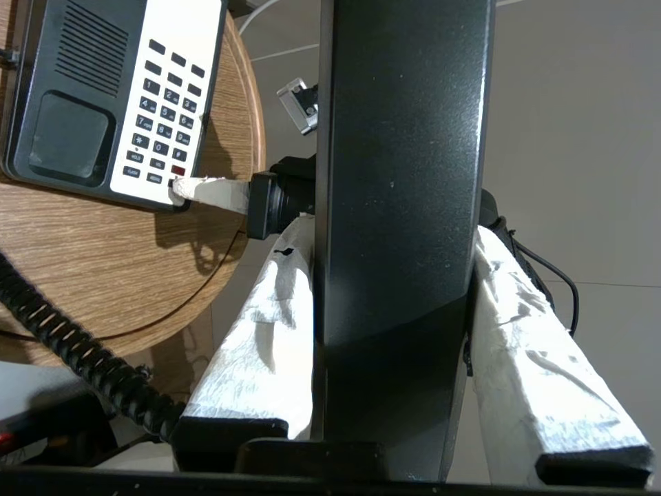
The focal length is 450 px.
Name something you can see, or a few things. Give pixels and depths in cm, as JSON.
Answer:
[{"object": "floor", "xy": [648, 151], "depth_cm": 72.4}]

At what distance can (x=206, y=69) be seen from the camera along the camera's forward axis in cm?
43.2

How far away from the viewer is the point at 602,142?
75.5 centimetres

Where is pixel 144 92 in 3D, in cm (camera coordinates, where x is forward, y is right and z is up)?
(38.4, -15.7, 13.2)

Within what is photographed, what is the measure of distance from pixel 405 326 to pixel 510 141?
0.803m

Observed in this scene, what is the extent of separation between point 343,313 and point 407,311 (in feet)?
0.060

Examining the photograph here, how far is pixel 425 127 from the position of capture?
0.114 meters

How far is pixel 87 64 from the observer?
0.344 m

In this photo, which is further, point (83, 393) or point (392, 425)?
point (83, 393)

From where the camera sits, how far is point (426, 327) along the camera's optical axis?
4.87 inches

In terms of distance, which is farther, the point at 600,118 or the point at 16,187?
the point at 600,118

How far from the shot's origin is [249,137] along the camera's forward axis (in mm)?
568

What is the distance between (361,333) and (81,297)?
1.120ft

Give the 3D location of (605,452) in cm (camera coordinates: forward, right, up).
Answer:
(7.0, 4.5, -3.4)

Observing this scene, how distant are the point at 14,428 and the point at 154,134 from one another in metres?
0.542

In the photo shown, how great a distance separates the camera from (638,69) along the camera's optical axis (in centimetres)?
71.8

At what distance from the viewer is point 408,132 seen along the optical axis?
11.5 centimetres

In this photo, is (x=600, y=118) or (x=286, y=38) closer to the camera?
(x=600, y=118)
